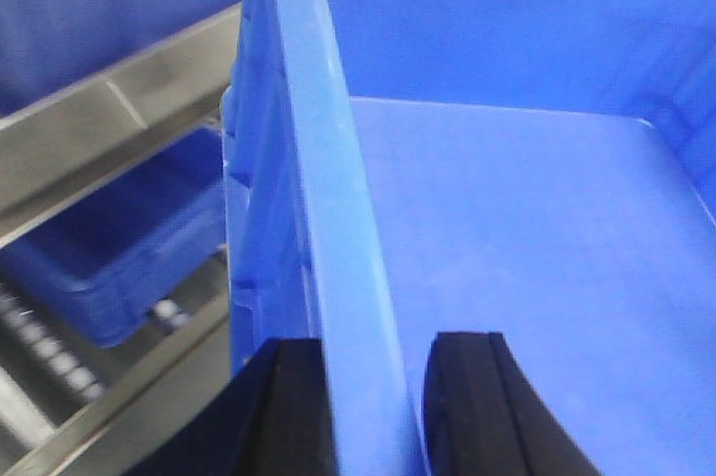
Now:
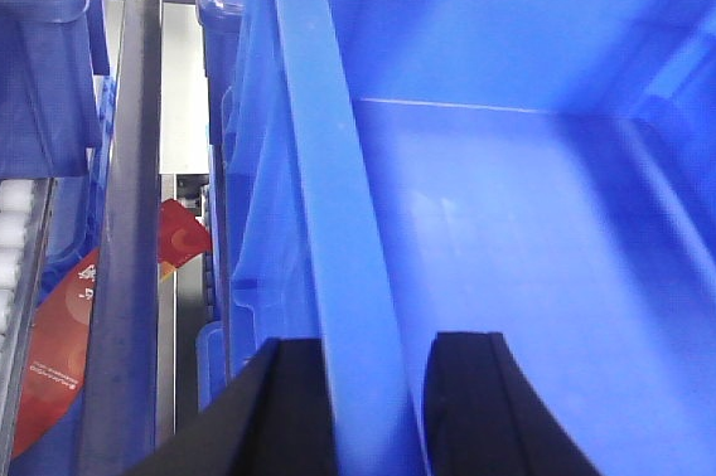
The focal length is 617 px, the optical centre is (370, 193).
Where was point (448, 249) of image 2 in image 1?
[447, 249]
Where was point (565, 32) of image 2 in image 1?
[565, 30]
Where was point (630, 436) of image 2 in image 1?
[629, 435]
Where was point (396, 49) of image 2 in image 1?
[395, 48]
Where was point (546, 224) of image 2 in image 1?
[545, 223]
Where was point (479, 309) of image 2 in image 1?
[478, 308]
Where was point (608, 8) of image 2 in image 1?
[608, 7]
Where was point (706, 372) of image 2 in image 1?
[705, 371]
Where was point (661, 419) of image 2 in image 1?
[660, 419]
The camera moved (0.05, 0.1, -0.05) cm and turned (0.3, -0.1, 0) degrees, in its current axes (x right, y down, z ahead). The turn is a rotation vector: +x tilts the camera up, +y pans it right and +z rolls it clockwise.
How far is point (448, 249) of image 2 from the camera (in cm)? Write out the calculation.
Match in image 1: (447, 249)
Lens distortion: small
Corrected for the turn = (447, 249) rotated by (-0.3, 0.1, 0) degrees = (448, 252)
Disparity in y = 252 - 249 = 3 px, too small to triangulate
Estimated depth: about 33.3 cm
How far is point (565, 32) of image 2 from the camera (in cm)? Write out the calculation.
Match in image 1: (565, 30)
Lens distortion: small
Corrected for the turn = (565, 30) rotated by (-0.3, 0.1, 0) degrees = (566, 33)
Disparity in x = 566 - 565 = 1 px, too small to triangulate
Estimated depth: about 36.0 cm
